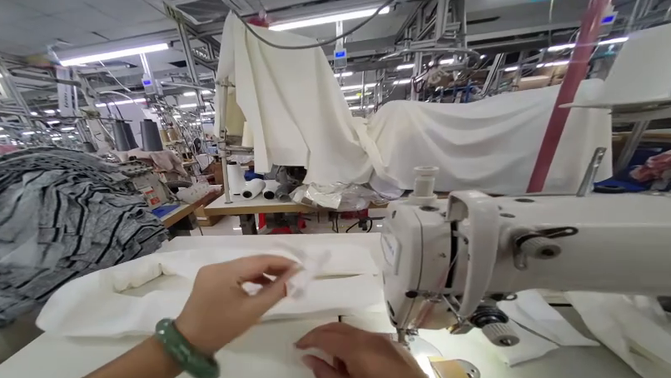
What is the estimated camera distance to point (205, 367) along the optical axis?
0.151m

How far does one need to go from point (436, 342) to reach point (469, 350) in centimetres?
2.9

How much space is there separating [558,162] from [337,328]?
0.863 m

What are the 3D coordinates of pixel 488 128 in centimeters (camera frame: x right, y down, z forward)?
(40.6, -21.1, 83.8)

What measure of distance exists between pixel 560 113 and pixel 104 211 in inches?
37.75

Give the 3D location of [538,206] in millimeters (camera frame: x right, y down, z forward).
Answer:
(168, 22, 257)

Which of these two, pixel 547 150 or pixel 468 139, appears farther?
pixel 468 139

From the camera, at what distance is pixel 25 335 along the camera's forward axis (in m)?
0.304

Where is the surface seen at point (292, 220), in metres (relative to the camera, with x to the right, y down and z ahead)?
(-0.175, 0.170, 1.017)

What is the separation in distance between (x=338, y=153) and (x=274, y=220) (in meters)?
0.490

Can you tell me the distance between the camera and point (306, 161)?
2.840ft

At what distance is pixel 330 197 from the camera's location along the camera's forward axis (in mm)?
827

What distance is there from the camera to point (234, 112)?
2.808 ft

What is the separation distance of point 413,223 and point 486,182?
79.6 cm

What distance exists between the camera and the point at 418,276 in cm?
18.3

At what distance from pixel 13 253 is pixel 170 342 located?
0.466 meters

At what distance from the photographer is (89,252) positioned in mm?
409

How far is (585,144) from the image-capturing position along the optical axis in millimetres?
803

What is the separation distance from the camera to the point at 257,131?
0.791 metres
